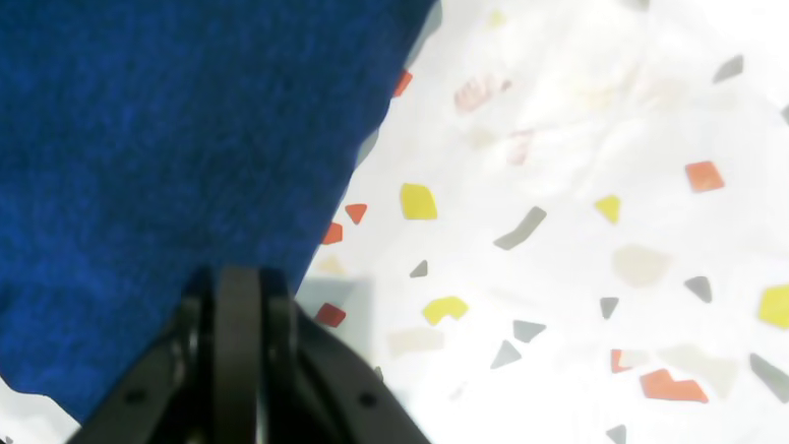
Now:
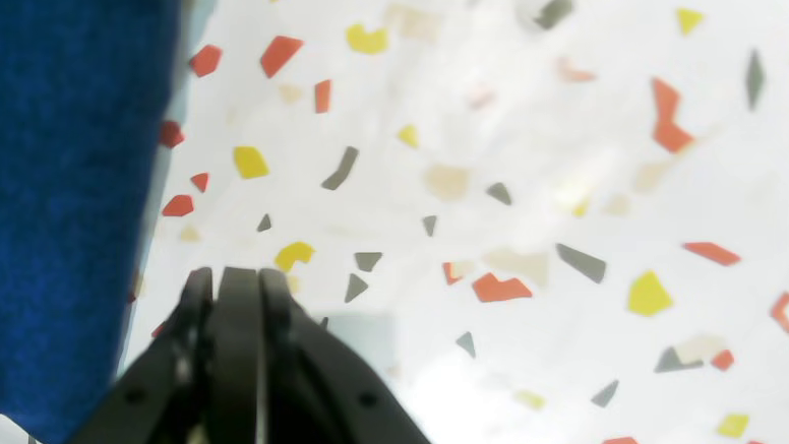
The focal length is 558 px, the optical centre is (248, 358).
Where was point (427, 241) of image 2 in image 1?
[601, 323]
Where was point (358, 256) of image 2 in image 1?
[517, 324]
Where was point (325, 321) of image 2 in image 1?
[463, 383]
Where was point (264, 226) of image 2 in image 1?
[419, 272]
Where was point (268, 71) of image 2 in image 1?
[461, 109]
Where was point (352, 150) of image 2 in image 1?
[539, 211]
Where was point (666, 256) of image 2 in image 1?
out of view
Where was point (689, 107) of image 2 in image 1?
out of view
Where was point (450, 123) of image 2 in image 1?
[660, 203]
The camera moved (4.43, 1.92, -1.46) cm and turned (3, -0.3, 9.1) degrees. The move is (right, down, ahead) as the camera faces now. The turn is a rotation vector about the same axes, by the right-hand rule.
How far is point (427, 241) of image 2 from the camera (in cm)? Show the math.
In image 1: (601, 323)
Lens distortion: small
Corrected for the turn = (601, 323) rotated by (-3, 0.3, -9.1) degrees = (596, 297)
Disparity in x = 596 − 427 = 169 px
Pixels from centre = 596 − 248 = 348 px
Depth = (focal length × move right − pixels from centre × move ahead) / disparity = (558 × 4.43 − 348 × (-1.46)) / 169 = (2471.94 − (-508.08)) / 169 = 2980.02 / 169 = 17.6 cm
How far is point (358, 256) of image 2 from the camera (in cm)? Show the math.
In image 1: (517, 324)
Lens distortion: small
Corrected for the turn = (517, 324) rotated by (-3, 0.3, -9.1) degrees = (513, 311)
Disparity in x = 513 − 358 = 155 px
Pixels from centre = 513 − 248 = 265 px
Depth = (focal length × move right − pixels from centre × move ahead) / disparity = (558 × 4.43 − 265 × (-1.46)) / 155 = (2471.94 − (-386.9)) / 155 = 2858.84 / 155 = 18.4 cm
